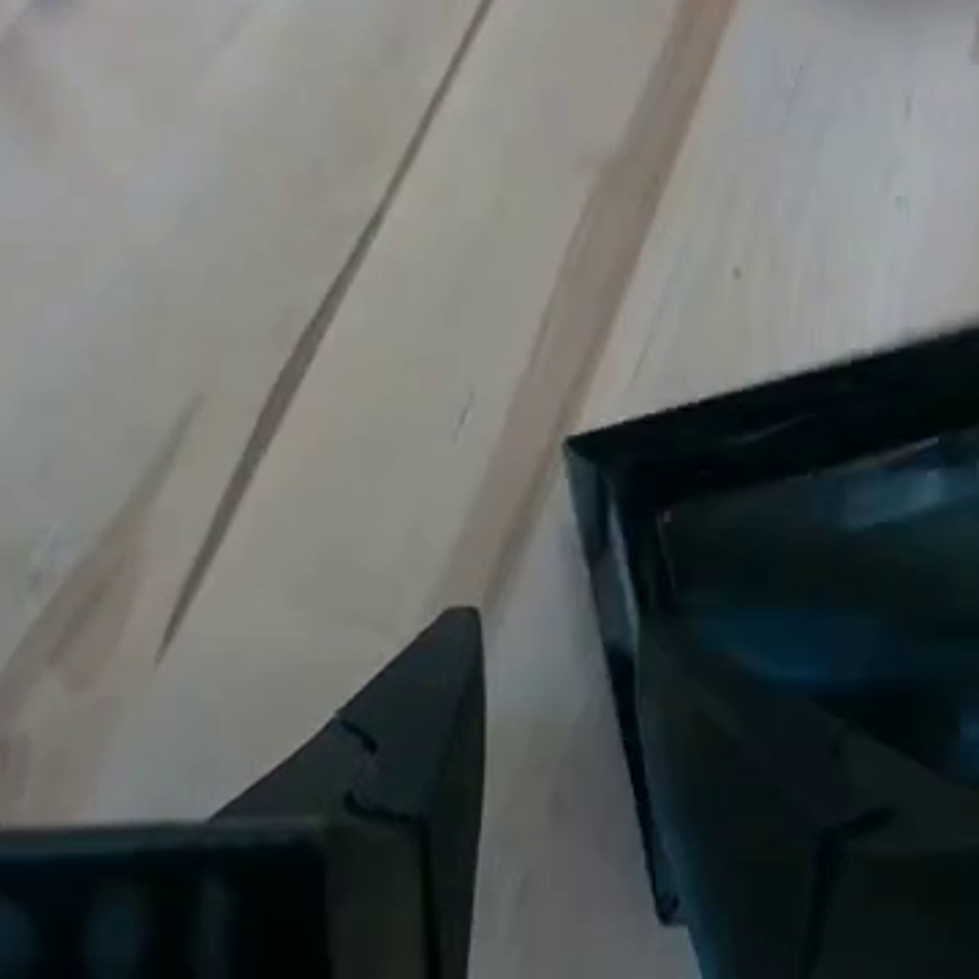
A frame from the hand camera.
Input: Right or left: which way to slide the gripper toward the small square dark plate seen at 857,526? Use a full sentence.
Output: Measured against the claw, the small square dark plate seen at 857,526 lies right.
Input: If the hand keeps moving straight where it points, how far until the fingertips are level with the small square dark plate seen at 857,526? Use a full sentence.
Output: In the gripper's forward direction, the gap from the tips to the small square dark plate seen at 857,526 measures 0.7 inches.
